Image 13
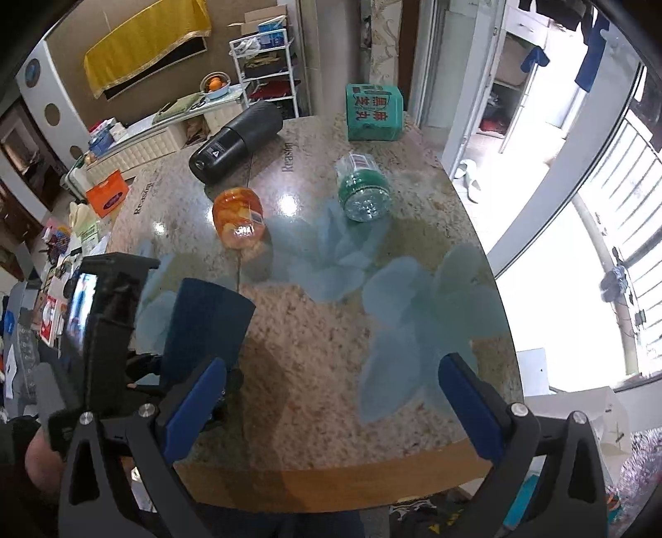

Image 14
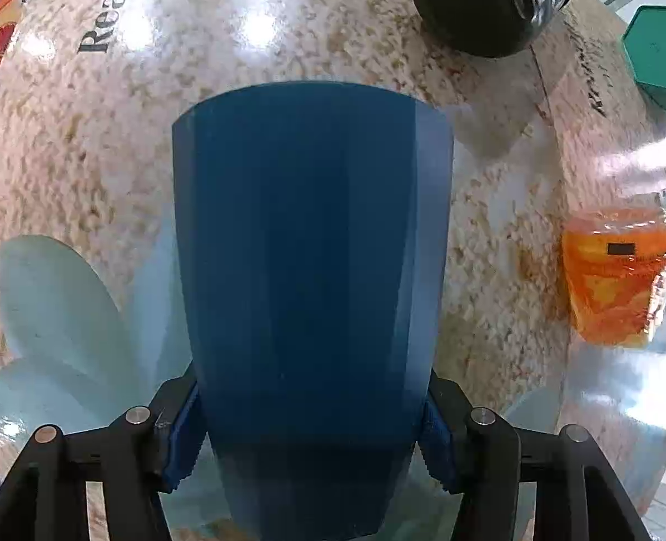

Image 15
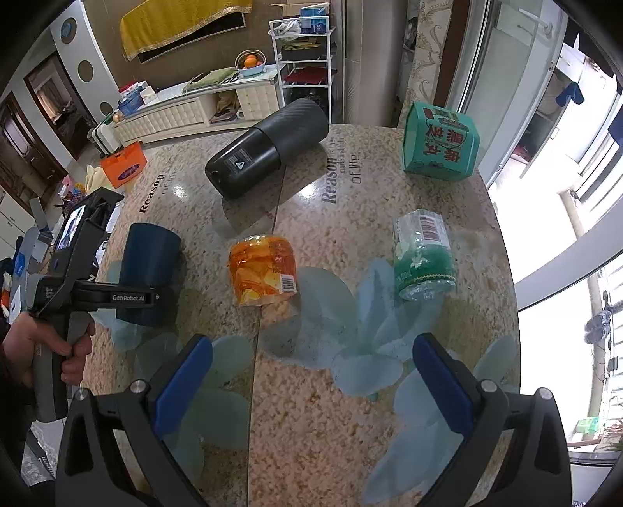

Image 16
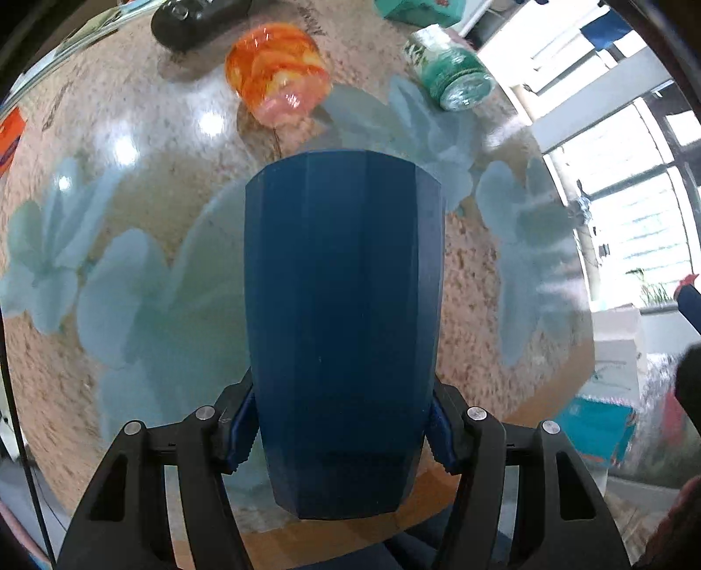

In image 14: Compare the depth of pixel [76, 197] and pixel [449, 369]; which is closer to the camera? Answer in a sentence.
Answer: Looking at pixel [76, 197] and pixel [449, 369], what sits nearer the lens is pixel [76, 197].
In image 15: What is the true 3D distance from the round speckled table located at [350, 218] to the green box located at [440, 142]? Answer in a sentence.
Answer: A string stretched from the round speckled table located at [350, 218] to the green box located at [440, 142] would measure 15.4 centimeters.
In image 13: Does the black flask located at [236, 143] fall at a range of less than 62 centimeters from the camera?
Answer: yes
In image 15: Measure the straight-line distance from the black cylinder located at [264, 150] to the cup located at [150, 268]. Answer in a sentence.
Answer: In the real scene, the black cylinder located at [264, 150] and the cup located at [150, 268] are separated by 19.8 centimeters, point to point.
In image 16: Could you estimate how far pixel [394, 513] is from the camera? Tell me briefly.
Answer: The distance between the lens and pixel [394, 513] is 15.3 centimeters.
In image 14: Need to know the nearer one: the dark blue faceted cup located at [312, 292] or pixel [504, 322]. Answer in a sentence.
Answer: Measured from the camera, the closer of the dark blue faceted cup located at [312, 292] and pixel [504, 322] is the dark blue faceted cup located at [312, 292].
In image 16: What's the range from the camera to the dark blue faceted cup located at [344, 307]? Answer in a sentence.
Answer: The camera sees the dark blue faceted cup located at [344, 307] at a depth of 6.3 centimeters.
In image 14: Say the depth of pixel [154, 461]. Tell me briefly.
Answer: Measured from the camera, pixel [154, 461] is 6.0 centimeters away.
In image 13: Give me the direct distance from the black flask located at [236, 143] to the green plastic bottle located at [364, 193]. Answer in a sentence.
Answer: The actual distance between the black flask located at [236, 143] and the green plastic bottle located at [364, 193] is close to 23.9 centimeters.
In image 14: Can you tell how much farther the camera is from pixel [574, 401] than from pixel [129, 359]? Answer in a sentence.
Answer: Relative to the camera, pixel [574, 401] is deeper than pixel [129, 359] by 4.7 centimeters.
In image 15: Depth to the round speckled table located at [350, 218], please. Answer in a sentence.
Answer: The round speckled table located at [350, 218] lies at roughly 28.8 centimeters from the camera.
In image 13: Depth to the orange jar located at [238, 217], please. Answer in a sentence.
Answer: The orange jar located at [238, 217] appears at a camera distance of 27.3 centimeters.
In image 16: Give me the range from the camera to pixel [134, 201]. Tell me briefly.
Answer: Pixel [134, 201] has a depth from the camera of 13.1 centimeters.
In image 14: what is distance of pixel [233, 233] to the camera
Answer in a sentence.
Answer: From where the picture was taken, pixel [233, 233] is about 6.0 centimeters away.
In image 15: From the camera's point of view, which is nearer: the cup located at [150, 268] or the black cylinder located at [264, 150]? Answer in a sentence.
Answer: Of the cup located at [150, 268] and the black cylinder located at [264, 150], the lower depth value goes to the cup.
